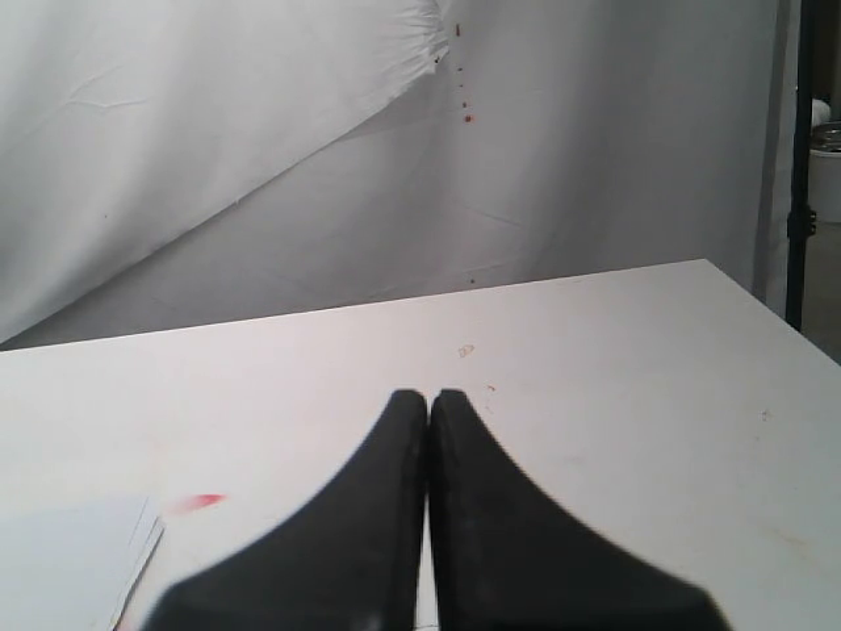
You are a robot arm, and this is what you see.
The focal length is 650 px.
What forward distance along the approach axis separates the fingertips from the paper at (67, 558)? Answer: 222 millimeters.
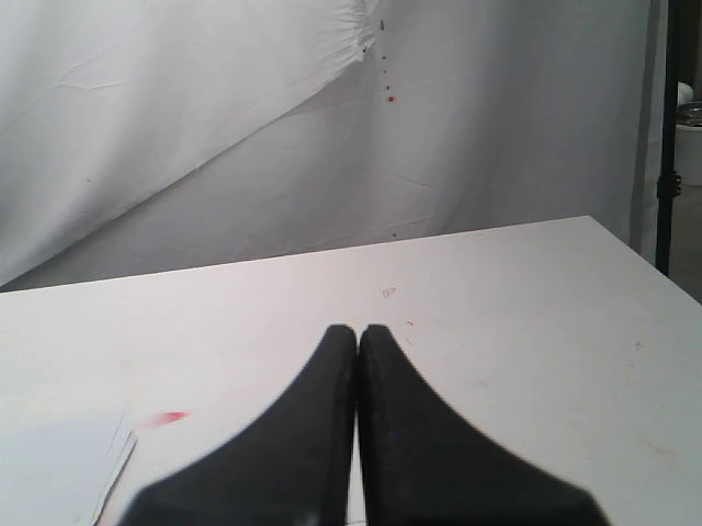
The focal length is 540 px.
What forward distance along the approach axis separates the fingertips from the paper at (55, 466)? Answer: 221 millimeters.
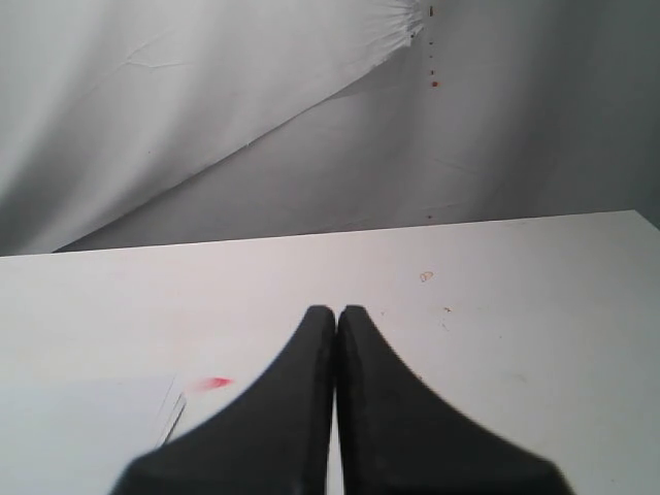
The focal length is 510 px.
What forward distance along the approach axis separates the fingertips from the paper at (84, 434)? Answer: 217 millimeters.
